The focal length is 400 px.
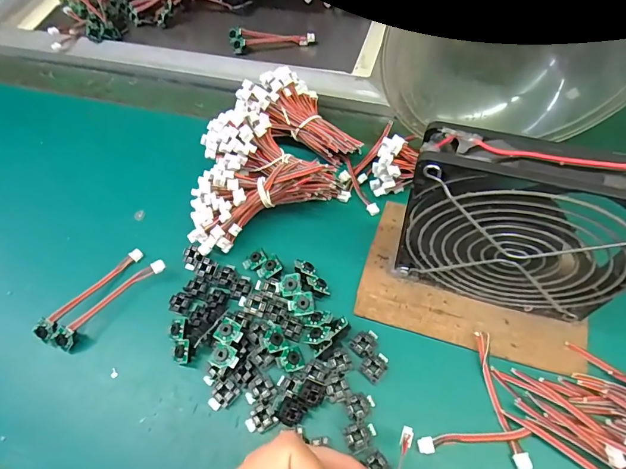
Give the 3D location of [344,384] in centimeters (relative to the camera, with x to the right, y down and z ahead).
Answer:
(1.9, 9.2, 24.6)

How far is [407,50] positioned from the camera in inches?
11.54

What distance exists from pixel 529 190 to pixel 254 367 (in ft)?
0.608

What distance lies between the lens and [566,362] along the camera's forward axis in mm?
245

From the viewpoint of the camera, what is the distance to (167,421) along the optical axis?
25.0 centimetres

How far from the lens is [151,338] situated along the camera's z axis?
27.5 cm

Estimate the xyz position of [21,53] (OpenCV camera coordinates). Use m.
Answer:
(-0.337, -0.209, 0.464)

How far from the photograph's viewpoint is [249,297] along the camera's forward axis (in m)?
0.280

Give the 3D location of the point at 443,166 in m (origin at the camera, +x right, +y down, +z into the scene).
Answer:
(0.060, -0.031, 0.185)

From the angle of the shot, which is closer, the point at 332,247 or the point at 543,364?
the point at 543,364

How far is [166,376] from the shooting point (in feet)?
0.859

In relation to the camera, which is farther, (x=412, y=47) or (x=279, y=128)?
(x=279, y=128)

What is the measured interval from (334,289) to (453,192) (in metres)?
0.122

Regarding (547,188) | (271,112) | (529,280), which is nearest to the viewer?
(547,188)

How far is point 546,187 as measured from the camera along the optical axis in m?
0.175

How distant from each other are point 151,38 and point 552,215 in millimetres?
505

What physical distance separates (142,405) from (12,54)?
453mm

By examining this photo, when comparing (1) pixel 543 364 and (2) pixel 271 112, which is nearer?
(1) pixel 543 364

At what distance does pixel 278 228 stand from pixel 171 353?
0.379 ft

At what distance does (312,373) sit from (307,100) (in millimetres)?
221

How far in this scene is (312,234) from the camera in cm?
30.8

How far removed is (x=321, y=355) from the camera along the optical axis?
25.3 centimetres

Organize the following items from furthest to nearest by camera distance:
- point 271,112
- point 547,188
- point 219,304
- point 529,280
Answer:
point 271,112 → point 219,304 → point 529,280 → point 547,188
